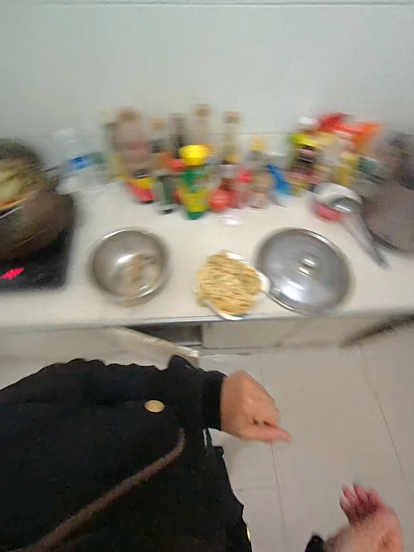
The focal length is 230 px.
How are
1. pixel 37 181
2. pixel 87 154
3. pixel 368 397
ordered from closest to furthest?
pixel 37 181 < pixel 87 154 < pixel 368 397

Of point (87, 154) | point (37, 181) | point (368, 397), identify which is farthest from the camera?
point (368, 397)

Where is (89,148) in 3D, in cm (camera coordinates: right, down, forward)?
(-37.9, -40.9, 75.2)

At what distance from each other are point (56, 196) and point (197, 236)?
0.448 metres

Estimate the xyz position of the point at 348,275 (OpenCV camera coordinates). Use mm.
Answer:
(425, -1, 703)

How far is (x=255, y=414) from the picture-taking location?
0.951ft

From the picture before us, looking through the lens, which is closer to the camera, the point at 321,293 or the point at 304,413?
the point at 321,293

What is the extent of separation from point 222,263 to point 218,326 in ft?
2.158

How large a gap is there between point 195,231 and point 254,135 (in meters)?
0.384

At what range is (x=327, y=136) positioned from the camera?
742 millimetres

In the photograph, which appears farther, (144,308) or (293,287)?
(144,308)

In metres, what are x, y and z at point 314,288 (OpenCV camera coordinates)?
(0.336, 0.040, 0.732)

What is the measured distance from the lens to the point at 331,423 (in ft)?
3.653

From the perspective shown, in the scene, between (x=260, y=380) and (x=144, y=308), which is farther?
(x=260, y=380)

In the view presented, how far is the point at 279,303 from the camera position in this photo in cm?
67.9

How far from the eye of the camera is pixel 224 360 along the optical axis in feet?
4.171

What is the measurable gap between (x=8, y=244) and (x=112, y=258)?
0.256m

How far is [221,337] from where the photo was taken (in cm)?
126.0

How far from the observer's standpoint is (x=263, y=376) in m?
1.232

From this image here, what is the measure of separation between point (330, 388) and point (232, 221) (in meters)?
0.942

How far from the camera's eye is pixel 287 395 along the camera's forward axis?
3.882ft

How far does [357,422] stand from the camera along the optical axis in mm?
1090

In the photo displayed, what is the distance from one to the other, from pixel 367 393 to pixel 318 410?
245 mm
